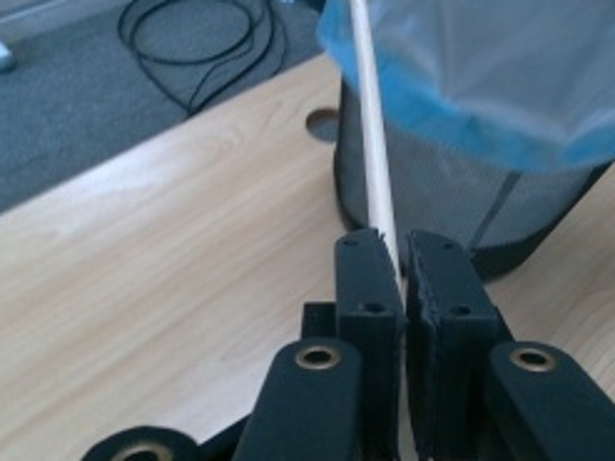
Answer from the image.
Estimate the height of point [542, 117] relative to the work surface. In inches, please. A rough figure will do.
Around 8 inches

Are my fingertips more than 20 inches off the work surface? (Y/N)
N

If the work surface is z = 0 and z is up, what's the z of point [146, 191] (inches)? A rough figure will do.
Around 0 inches

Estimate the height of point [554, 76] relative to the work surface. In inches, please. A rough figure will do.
Around 9 inches

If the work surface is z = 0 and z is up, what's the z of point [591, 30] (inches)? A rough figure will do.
Around 10 inches

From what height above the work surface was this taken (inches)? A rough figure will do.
Around 15 inches

